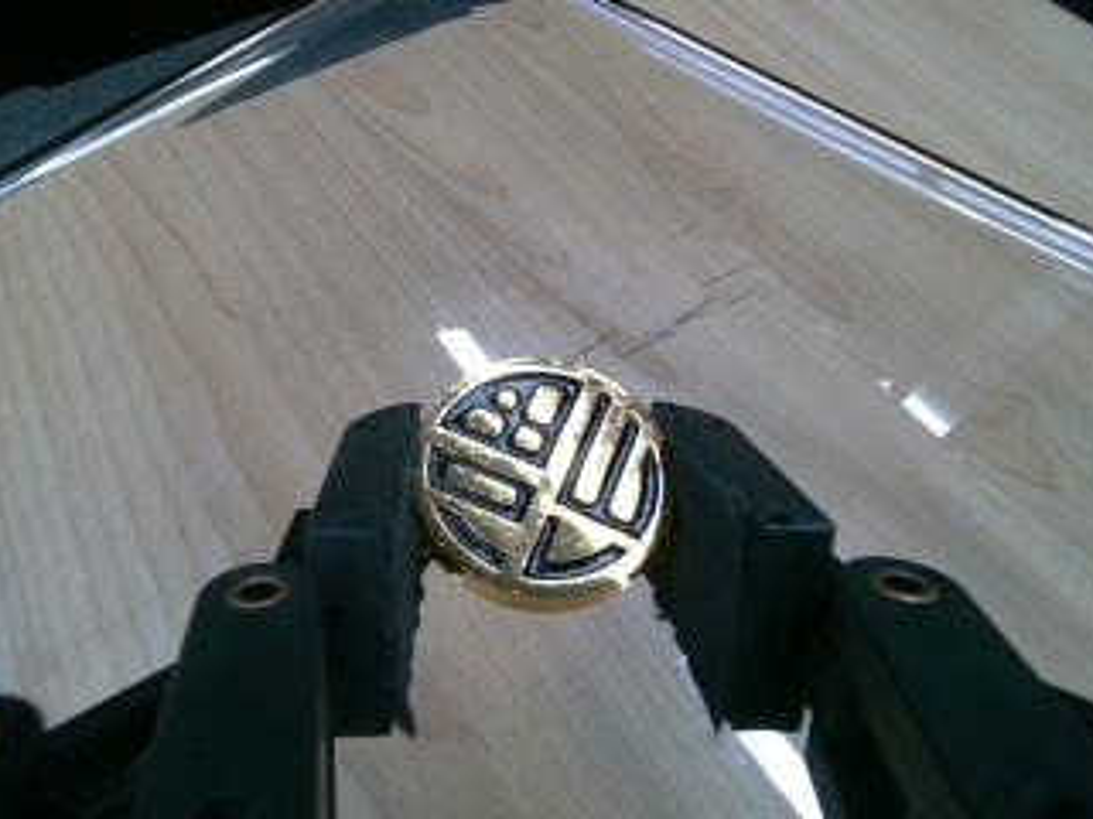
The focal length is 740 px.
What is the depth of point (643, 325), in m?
0.22
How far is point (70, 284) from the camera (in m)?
0.23
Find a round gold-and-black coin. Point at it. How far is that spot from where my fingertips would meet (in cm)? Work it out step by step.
Where the fingertips would meet: at (528, 466), depth ≈ 11.2 cm
Round gold-and-black coin: at (544, 482), depth ≈ 9.1 cm
Ahead = object depth − fingertip depth = 9.1 − 11.2 = -2.1 cm
Right of the fingertips ≈ 0.0 cm
Down from the fingertips ≈ 0.1 cm
Distance = √(ahead² + right² + down²) = √((-2.1)² + 0.0² + 0.1²) = 2.1 cm
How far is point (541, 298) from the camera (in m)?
0.22
